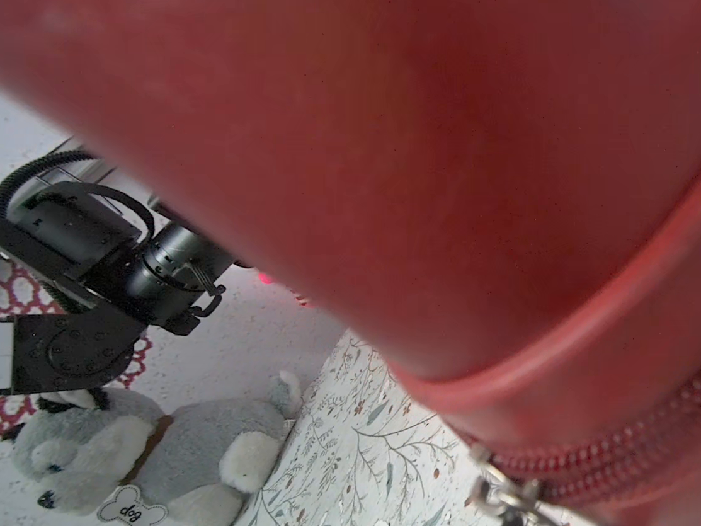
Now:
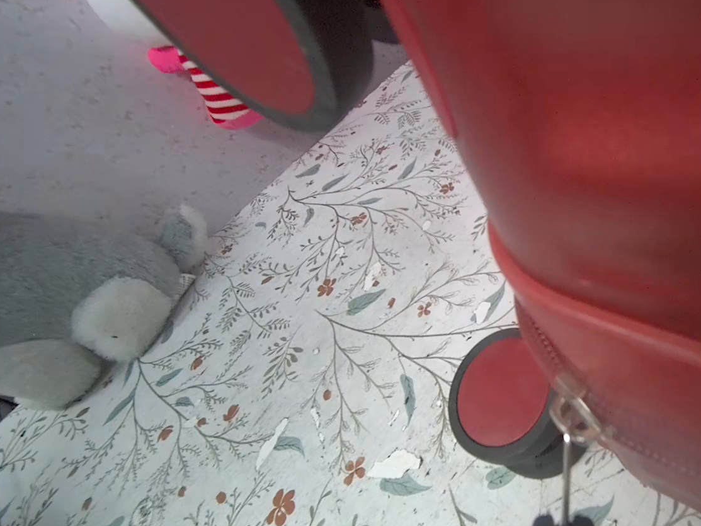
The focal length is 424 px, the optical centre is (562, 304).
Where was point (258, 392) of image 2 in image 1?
[315, 496]
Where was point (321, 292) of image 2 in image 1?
[356, 412]
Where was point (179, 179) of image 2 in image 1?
[288, 351]
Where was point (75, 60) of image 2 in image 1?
hidden
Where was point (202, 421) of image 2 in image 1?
[286, 524]
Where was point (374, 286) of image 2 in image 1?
[383, 399]
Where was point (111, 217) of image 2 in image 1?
[251, 390]
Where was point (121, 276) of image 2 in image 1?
[245, 432]
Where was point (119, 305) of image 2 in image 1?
[245, 452]
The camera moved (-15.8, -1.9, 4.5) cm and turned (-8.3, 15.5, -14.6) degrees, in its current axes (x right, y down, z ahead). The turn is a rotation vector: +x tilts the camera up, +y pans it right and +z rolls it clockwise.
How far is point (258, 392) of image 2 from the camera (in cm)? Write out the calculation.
Same point in image 1: (315, 496)
Lens distortion: small, but non-square pixels can throw off triangulation
Depth by eye ≈ 30.4 cm
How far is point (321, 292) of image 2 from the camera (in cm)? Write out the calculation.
Same point in image 1: (356, 412)
Lens distortion: small
With the camera's turn undone = (356, 412) rotated by (8.3, -15.5, 14.6) degrees = (177, 283)
Parallax in x = 177 - 321 = -144 px
Pixels from centre = 177 - 562 = -385 px
Depth = (focal length · move right - pixels from centre · move ahead) / parallax = (424 · (-15.8) - (-385) · 4.5) / (-144) = (-6699.2 - (-1732.5)) / (-144) = -4966.7 / (-144) = 34.5 cm
